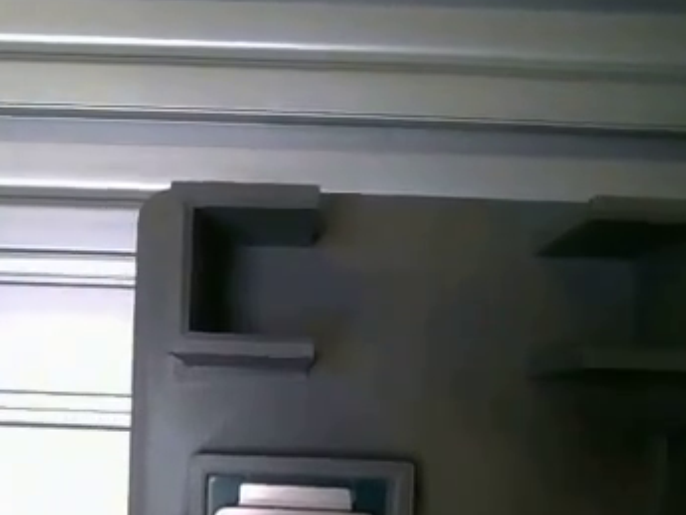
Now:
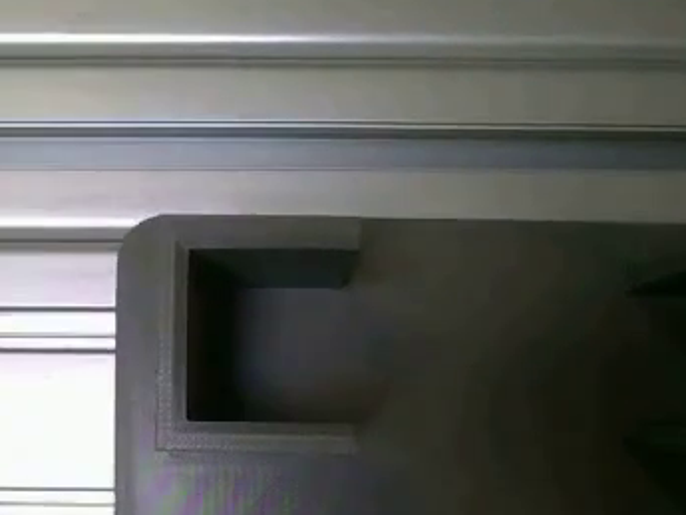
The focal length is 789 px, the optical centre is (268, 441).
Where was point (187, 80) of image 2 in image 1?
[196, 77]
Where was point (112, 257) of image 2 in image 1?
[134, 213]
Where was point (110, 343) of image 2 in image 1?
[131, 280]
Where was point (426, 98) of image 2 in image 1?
[381, 96]
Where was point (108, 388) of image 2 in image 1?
[128, 316]
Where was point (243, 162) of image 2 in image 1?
[237, 142]
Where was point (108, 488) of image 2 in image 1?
[126, 394]
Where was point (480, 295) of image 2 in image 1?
[417, 250]
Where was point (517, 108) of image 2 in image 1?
[452, 106]
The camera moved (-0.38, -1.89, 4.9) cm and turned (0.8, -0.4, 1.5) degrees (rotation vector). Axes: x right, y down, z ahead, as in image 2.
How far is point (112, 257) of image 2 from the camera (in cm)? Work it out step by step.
Same point in image 1: (134, 213)
Lens distortion: small
With the camera's turn undone = (134, 213) rotated by (-0.8, 0.4, -1.5) degrees = (134, 229)
Disparity in y = 229 - 257 = -28 px
Pixels from centre = 229 - 441 = -212 px
Depth = (focal length * move down - pixels from centre * move ahead) / disparity = (789 * (-1.89) - (-212) * 4.9) / (-28) = (-1491.21 - (-1038.8)) / (-28) = -452.41 / (-28) = 16.2 cm
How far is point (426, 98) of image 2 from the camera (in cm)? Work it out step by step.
Same point in image 1: (381, 96)
Lens distortion: small
With the camera's turn undone = (381, 96) rotated by (-0.8, 0.4, -1.5) degrees = (377, 106)
Disparity in x = 377 - 426 = -49 px
Pixels from centre = 377 - 268 = 109 px
Depth = (focal length * move right - pixels from centre * move ahead) / disparity = (789 * (-0.38) - 109 * 4.9) / (-49) = (-299.82 - 534.1) / (-49) = -833.92 / (-49) = 17.0 cm
